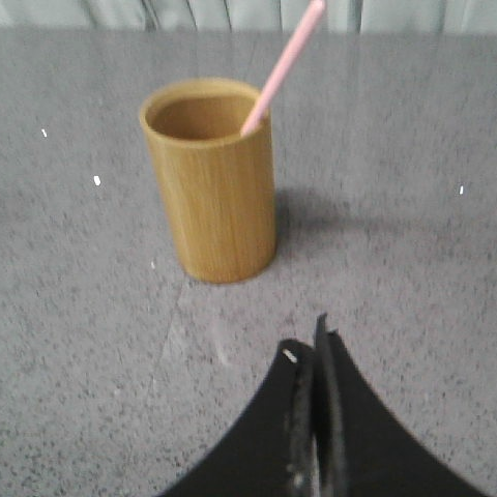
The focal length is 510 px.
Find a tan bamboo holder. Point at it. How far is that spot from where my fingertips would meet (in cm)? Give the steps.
Where the fingertips would meet: pixel (315, 376), depth: about 11.7 cm
Tan bamboo holder: pixel (214, 173), depth: about 31.3 cm
Ahead = object depth - fingertip depth = 31.3 - 11.7 = 19.6 cm
Right of the fingertips: about -5.7 cm
Down from the fingertips: about -7.1 cm
Total distance = sqrt(ahead^2 + right^2 + down^2) = sqrt(19.6^2 + (-5.7)^2 + (-7.1)^2) = 21.6 cm
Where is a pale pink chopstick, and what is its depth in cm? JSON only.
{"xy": [283, 61], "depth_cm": 28.1}
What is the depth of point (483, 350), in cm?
34.7
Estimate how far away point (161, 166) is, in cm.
32.1
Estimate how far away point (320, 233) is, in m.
0.427
